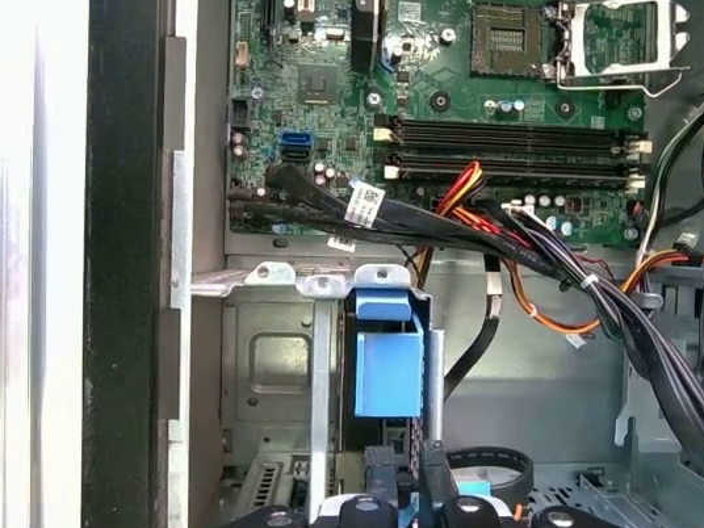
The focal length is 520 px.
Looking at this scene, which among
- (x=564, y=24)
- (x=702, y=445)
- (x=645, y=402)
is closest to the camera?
(x=702, y=445)

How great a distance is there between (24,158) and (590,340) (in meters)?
0.360

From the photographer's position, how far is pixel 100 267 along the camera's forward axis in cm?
14.1

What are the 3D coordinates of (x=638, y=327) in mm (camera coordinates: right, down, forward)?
(131, 29, 231)

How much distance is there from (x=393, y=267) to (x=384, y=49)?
0.602 feet

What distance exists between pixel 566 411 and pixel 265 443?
189mm

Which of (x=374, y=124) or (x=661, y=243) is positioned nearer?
(x=374, y=124)

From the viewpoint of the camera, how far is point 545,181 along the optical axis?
29.5 centimetres

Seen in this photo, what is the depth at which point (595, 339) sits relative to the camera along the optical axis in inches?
12.76

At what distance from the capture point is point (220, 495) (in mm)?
288

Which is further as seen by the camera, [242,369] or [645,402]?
[242,369]

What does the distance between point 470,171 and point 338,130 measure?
3.63 inches

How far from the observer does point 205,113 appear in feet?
0.811

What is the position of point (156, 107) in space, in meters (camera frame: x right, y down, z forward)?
(-0.052, -0.042, 0.141)

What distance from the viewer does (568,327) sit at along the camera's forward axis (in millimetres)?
301

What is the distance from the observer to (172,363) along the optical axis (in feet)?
0.488

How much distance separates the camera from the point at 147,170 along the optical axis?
0.141 m

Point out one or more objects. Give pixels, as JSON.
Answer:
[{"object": "small dark connector", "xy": [406, 477]}]
